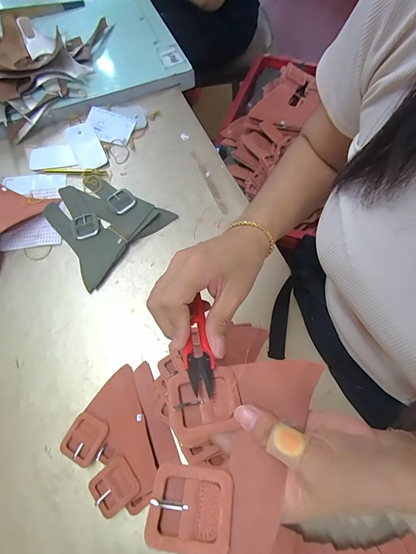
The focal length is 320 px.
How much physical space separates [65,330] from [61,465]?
172 mm

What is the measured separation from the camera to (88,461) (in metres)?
0.376

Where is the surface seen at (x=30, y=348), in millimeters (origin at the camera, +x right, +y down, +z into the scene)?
(-249, 101, 444)

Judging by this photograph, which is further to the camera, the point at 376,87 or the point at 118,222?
the point at 118,222

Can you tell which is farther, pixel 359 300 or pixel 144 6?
pixel 144 6

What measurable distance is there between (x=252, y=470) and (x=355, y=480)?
6.4 cm

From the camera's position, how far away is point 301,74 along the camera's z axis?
0.707 meters

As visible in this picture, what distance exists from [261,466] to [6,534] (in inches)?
13.79

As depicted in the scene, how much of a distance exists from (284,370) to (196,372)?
74 millimetres

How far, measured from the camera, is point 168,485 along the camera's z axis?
0.209 meters

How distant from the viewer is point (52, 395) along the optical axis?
424mm

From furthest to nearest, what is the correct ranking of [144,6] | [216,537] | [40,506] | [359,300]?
[144,6]
[40,506]
[359,300]
[216,537]

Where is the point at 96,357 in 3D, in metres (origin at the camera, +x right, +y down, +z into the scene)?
(-0.154, 0.112, 0.437)

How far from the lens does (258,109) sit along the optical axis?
0.697 m

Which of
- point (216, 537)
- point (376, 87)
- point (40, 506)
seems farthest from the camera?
point (40, 506)

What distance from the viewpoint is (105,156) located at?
573 mm

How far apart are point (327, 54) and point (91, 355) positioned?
438 millimetres

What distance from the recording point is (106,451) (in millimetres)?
384

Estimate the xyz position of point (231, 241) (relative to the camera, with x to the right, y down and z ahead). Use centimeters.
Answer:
(2.1, -3.1, 28.2)

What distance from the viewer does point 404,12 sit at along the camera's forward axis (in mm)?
189

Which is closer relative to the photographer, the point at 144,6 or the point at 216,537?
the point at 216,537

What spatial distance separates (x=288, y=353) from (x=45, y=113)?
0.600 m

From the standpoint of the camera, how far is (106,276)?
1.581 feet
